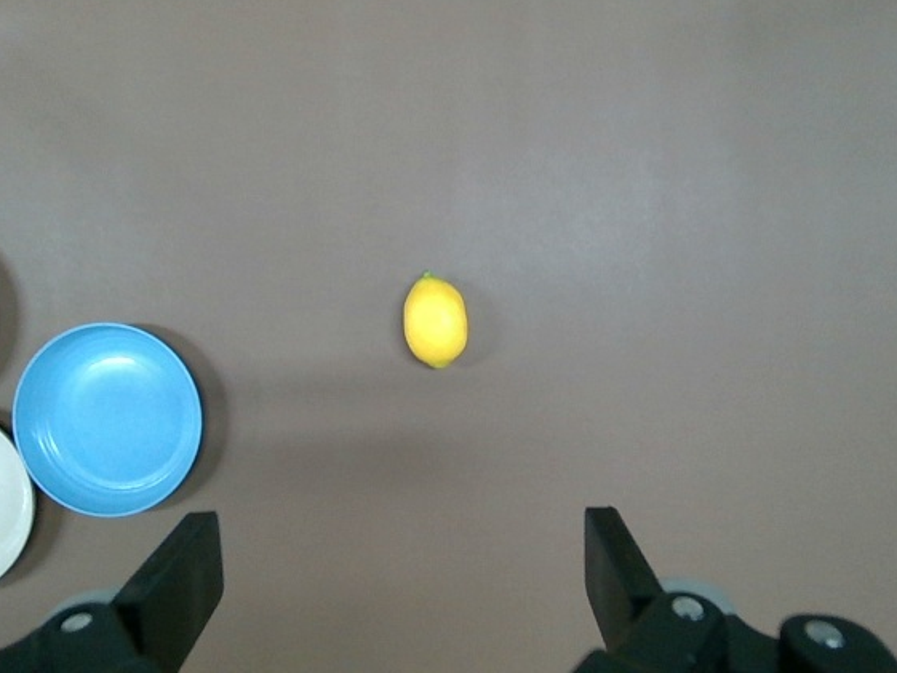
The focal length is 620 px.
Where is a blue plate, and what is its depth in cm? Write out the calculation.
Location: (107, 419)
Opposite edges: (66, 331), (149, 507)
Apparent size = √((149 − 66)² + (507 − 331)²) = 195 px
Physical size ≈ 20.0 cm
Distance = focal length × physical size / apparent size = 620 × 20.0 / 195 = 63.6 cm
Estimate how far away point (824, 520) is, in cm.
61.0
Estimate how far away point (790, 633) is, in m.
0.097
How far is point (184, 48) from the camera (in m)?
0.642
